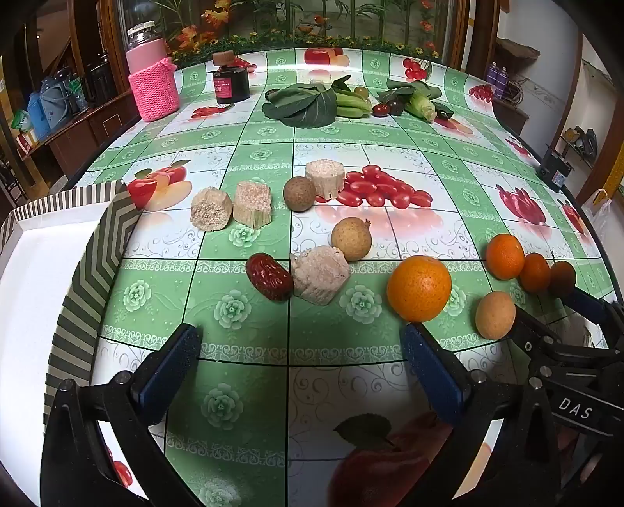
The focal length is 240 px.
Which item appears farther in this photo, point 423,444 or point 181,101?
point 181,101

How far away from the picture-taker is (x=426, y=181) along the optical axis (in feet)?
0.616

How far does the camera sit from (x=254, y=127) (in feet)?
0.810

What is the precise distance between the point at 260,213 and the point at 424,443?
15.8 centimetres

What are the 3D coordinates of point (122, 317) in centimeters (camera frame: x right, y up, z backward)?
(-10.9, -3.8, -11.5)

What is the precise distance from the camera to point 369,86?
37.5cm

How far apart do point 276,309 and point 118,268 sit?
0.394 feet

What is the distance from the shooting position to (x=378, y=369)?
0.333 ft

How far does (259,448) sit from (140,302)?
106mm

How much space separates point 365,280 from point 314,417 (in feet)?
0.255

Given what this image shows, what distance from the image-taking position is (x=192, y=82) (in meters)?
0.389

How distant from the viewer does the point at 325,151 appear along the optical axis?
0.694 feet

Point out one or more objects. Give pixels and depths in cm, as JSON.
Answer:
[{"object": "dark jar", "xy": [230, 81], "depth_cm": 28.7}, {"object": "tan round fruit", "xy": [494, 315], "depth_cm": 9.6}, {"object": "pink knitted bottle", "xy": [152, 84], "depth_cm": 25.5}, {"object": "red date", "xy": [269, 277], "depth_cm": 11.6}]

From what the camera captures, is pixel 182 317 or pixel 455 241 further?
pixel 455 241

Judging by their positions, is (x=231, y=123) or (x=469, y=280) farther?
(x=231, y=123)

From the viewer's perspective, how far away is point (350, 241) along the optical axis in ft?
0.411

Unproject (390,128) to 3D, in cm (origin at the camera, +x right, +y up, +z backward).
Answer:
(11.1, 15.8, -25.4)

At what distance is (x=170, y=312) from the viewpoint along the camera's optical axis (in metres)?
0.119
